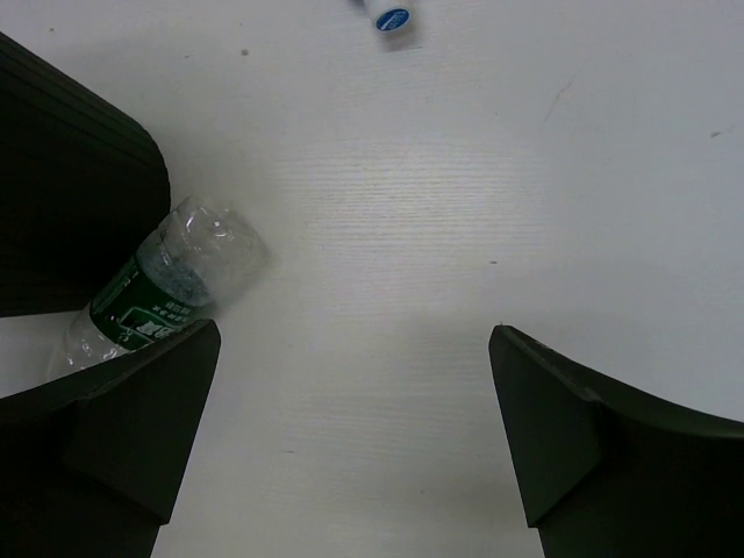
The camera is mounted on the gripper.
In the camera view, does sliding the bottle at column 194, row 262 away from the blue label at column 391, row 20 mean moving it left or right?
Left.

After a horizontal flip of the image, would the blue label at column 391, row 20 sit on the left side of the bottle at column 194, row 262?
Yes.

